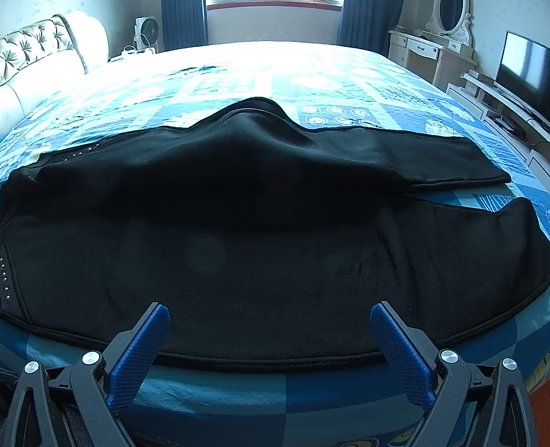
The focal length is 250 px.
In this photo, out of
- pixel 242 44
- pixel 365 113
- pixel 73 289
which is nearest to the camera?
pixel 73 289

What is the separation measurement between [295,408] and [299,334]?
0.05 m

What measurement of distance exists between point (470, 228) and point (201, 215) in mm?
274

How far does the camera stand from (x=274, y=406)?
4.49 inches

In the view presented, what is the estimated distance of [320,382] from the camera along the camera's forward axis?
123mm

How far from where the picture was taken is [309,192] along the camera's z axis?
0.22 metres

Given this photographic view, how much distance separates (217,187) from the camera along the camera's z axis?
0.707 ft

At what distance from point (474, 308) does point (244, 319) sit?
0.611 feet

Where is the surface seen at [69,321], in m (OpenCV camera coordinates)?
(-0.161, 0.075, 0.131)

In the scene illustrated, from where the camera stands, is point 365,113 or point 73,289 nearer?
point 73,289

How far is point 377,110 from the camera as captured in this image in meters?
0.41

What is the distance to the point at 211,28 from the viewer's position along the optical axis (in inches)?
84.39

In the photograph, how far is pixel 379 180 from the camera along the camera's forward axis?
0.22 metres

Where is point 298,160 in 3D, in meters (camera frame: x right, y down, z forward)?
(0.021, -0.055, 0.209)

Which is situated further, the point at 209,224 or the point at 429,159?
the point at 429,159

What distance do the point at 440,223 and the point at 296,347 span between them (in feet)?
0.61

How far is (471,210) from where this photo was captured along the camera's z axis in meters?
0.23

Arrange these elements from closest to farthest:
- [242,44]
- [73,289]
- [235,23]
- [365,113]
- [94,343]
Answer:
[94,343] < [73,289] < [365,113] < [242,44] < [235,23]

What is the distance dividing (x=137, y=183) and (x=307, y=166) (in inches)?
6.31

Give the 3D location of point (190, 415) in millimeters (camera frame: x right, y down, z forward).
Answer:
(-50, 113, 107)

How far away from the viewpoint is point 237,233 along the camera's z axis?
194 millimetres

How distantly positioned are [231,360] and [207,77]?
66.1 centimetres
